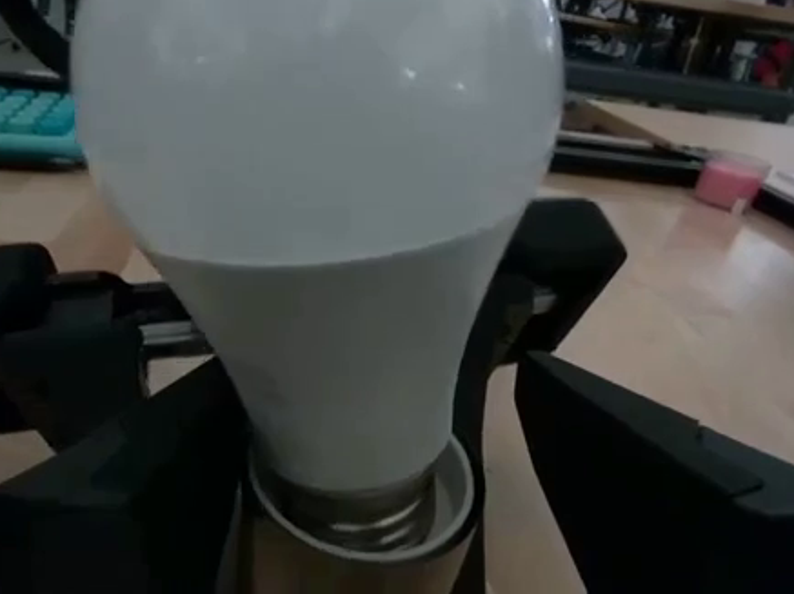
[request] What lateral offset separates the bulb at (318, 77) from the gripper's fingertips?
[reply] left: 0.4 in
